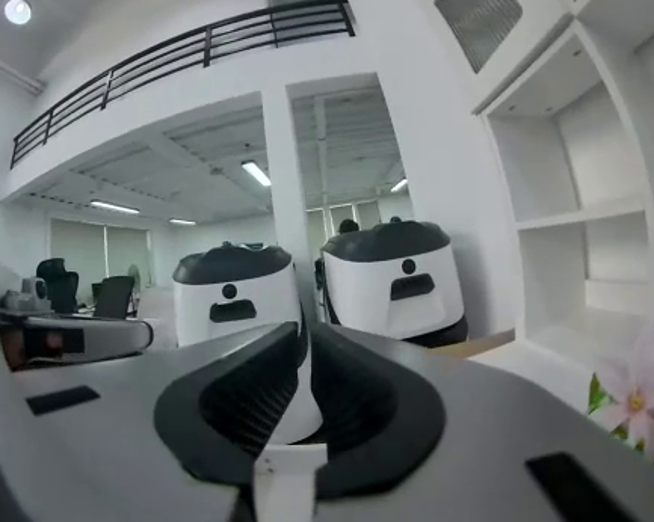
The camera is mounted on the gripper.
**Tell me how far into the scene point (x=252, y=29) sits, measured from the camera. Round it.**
About 158 centimeters from the camera.

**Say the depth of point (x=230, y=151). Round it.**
I'd say 287 centimeters.

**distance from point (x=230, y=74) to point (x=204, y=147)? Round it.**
approx 141 centimeters

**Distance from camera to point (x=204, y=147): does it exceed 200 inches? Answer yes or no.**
No

